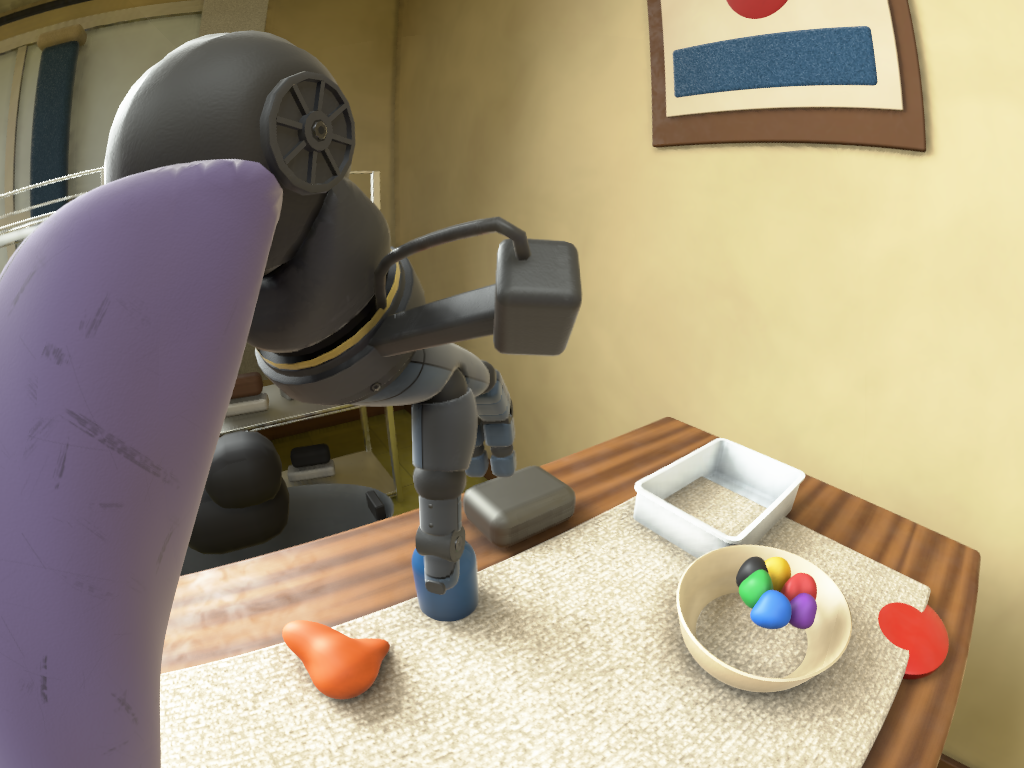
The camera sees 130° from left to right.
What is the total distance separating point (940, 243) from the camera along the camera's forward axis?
19.43 inches

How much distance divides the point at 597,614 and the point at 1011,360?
0.797m

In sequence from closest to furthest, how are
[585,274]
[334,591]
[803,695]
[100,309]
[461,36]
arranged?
[100,309], [803,695], [334,591], [585,274], [461,36]

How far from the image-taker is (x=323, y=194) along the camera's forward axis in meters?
0.095

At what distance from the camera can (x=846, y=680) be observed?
0.252 m

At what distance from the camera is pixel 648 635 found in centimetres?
34.4

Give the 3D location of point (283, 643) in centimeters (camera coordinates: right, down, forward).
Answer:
(-20.4, 23.2, 31.9)

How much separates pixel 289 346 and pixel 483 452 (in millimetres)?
182

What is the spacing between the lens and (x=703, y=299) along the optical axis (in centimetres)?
95.9

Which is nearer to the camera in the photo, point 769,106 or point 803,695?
point 803,695

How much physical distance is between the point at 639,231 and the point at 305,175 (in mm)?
1103

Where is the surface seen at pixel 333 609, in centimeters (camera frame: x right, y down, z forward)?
(-17.7, 22.3, 38.3)

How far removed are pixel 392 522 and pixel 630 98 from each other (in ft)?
3.636

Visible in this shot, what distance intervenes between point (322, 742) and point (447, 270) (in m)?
1.897

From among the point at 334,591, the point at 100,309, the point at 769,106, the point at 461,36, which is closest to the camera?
the point at 100,309

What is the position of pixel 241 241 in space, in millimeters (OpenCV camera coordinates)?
(-53, -28, 74)

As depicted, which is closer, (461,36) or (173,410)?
(173,410)

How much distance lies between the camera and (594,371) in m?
1.315

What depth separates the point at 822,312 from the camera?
0.726 metres

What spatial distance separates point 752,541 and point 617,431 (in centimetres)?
84.6

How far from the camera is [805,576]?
0.296m

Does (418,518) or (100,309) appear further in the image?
(418,518)

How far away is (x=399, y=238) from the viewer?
2.371 meters
